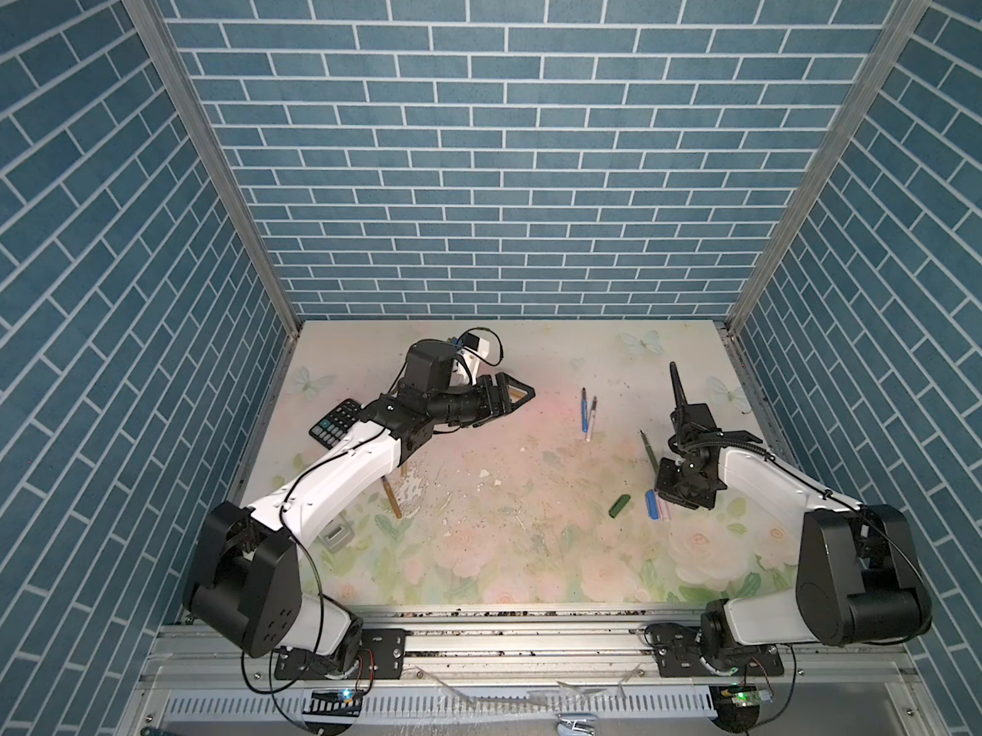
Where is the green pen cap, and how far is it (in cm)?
(618, 505), 91.3 cm
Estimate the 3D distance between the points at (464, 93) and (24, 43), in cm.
58.6
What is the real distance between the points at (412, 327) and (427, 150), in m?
0.462
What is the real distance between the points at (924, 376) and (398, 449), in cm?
80.2
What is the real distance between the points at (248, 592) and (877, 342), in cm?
100.1
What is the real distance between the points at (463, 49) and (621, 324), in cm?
75.7
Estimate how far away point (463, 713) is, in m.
0.706
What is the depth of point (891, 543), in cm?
45.0
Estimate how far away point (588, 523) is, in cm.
89.6
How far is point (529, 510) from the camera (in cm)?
91.1
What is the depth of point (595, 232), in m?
1.054
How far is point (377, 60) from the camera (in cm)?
79.0
